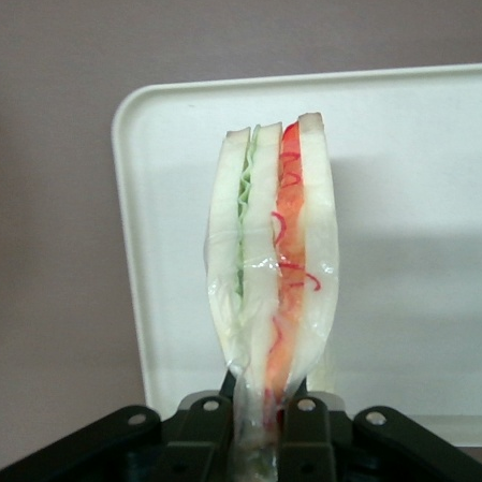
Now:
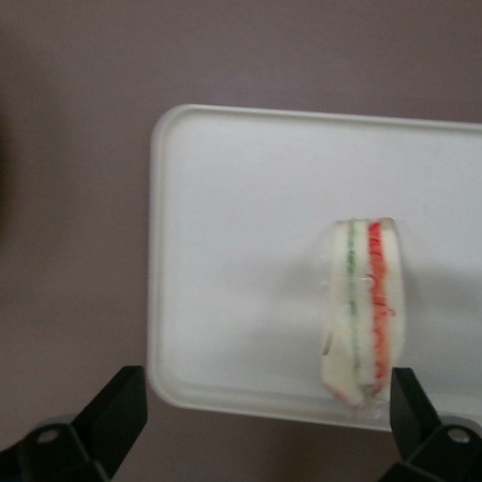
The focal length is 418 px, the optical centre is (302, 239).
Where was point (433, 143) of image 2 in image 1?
[451, 93]
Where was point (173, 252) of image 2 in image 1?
[154, 265]
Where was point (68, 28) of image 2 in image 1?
out of view
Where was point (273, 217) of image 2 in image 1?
hidden
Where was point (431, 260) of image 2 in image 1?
[463, 238]
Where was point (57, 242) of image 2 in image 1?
[20, 269]
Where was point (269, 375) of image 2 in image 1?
hidden
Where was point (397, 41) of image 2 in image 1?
out of view
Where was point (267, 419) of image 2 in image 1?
hidden
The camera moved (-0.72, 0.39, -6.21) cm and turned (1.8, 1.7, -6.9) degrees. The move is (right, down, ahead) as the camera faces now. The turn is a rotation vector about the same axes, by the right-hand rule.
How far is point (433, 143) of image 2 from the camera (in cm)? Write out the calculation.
Match in image 1: (451, 93)
Lens distortion: small
With the camera's turn undone = (451, 93) rotated by (-1.8, -1.7, 6.9) degrees = (451, 127)
Shift in x = 451 − 433 = 18 px
Pixels from centre = 451 − 302 = 149 px
Depth = (focal length × move right − pixels from centre × move ahead) ÷ shift = (418 × (-0.72) − 149 × (-6.21)) ÷ 18 = (-300.96 − (-925.29)) ÷ 18 = 624.33 ÷ 18 = 34.7 cm
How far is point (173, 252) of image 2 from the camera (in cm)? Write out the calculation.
Match in image 1: (154, 265)
Lens distortion: small
With the camera's turn undone = (154, 265) rotated by (-1.8, -1.7, 6.9) degrees = (137, 260)
Shift in x = 137 − 173 = -36 px
Pixels from centre = 137 − 302 = -165 px
Depth = (focal length × move right − pixels from centre × move ahead) ÷ shift = (418 × (-0.72) − (-165) × (-6.21)) ÷ (-36) = (-300.96 − 1024.65) ÷ (-36) = -1325.61 ÷ (-36) = 36.8 cm
